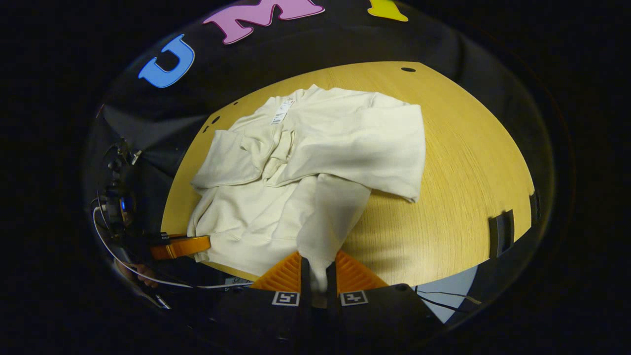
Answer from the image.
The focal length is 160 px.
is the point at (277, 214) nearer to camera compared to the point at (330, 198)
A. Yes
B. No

B. No

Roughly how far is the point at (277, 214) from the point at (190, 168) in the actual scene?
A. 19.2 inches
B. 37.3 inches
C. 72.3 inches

A. 19.2 inches

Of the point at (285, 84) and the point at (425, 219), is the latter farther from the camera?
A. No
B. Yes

A. No

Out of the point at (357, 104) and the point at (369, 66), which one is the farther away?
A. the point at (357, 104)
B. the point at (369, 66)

B. the point at (369, 66)

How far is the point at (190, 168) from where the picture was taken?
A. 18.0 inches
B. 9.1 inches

A. 18.0 inches

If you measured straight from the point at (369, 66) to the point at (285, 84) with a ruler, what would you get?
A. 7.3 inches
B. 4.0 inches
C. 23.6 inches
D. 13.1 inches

D. 13.1 inches

